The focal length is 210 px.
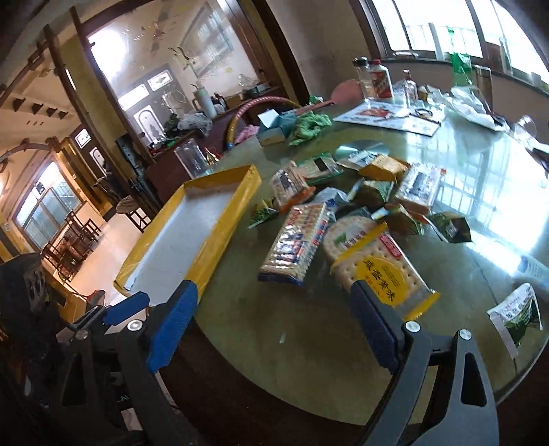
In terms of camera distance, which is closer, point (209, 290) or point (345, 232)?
point (345, 232)

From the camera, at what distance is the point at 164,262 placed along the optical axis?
0.327 m

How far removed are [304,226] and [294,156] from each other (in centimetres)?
27.2

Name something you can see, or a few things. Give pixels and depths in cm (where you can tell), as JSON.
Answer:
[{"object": "green packet", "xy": [518, 317]}, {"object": "yellow-label cracker pack", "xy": [381, 271], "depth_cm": 16.5}, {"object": "yellow-rimmed white tray", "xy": [220, 240], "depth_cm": 27.2}]

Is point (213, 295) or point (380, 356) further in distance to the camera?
point (213, 295)

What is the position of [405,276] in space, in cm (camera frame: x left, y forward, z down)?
(-11.3, 15.1, 4.2)

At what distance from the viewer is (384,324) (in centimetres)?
7.0

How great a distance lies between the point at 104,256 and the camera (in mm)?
2397

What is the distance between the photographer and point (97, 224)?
11.652 ft

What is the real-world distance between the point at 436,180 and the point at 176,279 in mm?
396

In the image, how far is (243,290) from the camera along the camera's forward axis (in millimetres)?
272

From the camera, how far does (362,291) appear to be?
91 millimetres

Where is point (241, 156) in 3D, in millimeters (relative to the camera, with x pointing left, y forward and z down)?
(87, 576, -199)

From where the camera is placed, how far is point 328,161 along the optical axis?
1.146ft

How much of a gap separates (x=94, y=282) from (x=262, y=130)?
114.23 inches

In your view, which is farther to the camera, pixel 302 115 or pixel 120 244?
pixel 120 244

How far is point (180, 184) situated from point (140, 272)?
113.9 centimetres

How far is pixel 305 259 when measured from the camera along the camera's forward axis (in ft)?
0.682
